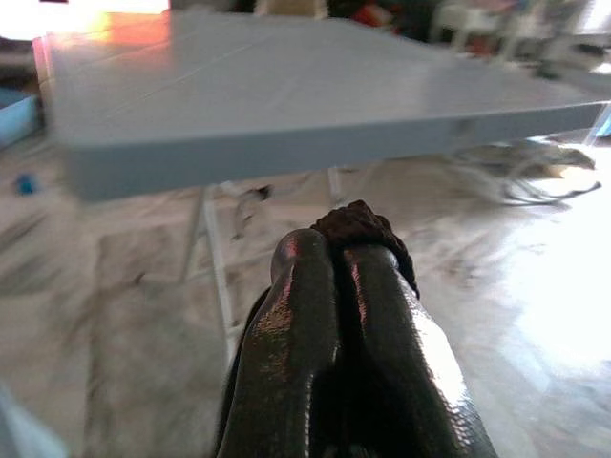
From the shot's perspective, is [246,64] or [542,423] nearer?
[246,64]

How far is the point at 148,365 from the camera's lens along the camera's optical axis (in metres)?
0.901

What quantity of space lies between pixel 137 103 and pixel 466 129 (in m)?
0.339

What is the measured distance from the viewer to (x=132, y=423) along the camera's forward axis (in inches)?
31.89

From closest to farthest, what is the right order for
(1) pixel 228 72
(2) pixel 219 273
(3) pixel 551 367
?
(1) pixel 228 72
(2) pixel 219 273
(3) pixel 551 367

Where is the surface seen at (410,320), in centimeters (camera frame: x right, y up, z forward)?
(1.7, -1.5, 6.5)

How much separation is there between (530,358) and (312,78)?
1017mm

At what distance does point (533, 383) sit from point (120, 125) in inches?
44.26

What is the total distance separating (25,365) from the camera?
869 millimetres

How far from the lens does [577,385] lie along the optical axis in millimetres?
1016

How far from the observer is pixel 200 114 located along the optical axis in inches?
12.37

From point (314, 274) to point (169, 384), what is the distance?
0.928 meters

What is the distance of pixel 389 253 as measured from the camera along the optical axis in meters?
0.086

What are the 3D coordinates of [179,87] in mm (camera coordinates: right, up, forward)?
(-122, 134, 366)

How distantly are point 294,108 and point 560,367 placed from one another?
3.626 feet

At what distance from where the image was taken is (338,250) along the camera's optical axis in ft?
0.285

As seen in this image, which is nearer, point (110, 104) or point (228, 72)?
point (110, 104)

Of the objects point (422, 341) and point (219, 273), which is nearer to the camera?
point (422, 341)

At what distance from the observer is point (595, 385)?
1022mm

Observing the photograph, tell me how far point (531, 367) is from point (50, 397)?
1.172m

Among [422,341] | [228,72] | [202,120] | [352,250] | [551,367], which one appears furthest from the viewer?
[551,367]

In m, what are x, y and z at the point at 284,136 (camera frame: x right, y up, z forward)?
(-0.020, 0.077, 0.326)

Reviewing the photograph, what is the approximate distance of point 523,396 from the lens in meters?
0.960
